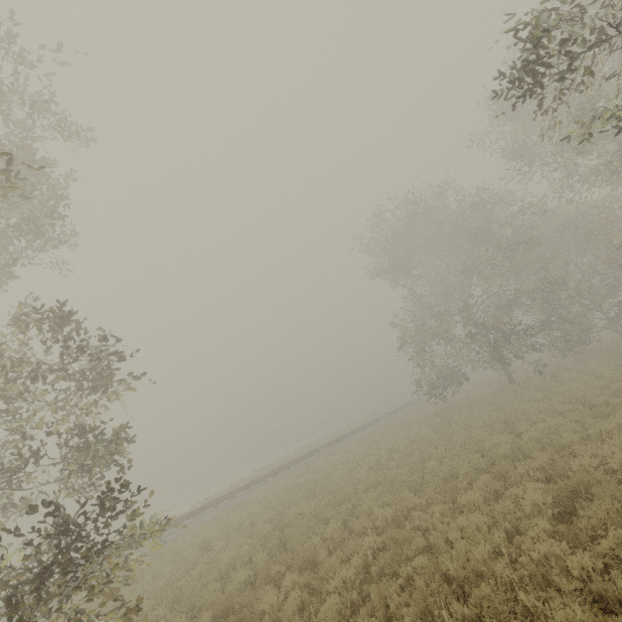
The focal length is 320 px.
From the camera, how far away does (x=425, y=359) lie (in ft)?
77.5

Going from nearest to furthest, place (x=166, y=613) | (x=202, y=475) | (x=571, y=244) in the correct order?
(x=166, y=613) < (x=571, y=244) < (x=202, y=475)

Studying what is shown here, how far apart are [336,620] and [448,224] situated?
23.3 meters

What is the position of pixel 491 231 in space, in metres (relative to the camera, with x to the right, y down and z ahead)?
(11.35, -5.03, 19.88)

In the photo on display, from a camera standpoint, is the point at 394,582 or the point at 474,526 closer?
the point at 394,582

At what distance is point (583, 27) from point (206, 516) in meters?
25.7

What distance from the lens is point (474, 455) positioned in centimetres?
1175

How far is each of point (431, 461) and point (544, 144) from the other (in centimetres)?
1923

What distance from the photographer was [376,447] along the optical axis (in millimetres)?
20598

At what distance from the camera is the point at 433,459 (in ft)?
39.8

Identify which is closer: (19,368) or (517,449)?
(19,368)

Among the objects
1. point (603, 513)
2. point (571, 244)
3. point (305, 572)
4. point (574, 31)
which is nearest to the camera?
point (574, 31)

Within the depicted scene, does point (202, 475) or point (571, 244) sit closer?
point (571, 244)

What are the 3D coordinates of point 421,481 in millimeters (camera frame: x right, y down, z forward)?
(4038, 6188, 11528)

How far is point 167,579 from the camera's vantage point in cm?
1142

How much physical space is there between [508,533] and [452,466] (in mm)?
5478

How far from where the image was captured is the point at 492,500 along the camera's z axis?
321 inches

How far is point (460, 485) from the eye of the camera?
31.6 feet

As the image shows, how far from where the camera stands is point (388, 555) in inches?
289

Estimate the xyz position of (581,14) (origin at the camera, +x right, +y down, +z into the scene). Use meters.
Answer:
(4.16, -4.56, 4.85)

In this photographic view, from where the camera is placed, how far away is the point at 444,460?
12628mm

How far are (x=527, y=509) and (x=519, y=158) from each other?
19381 mm
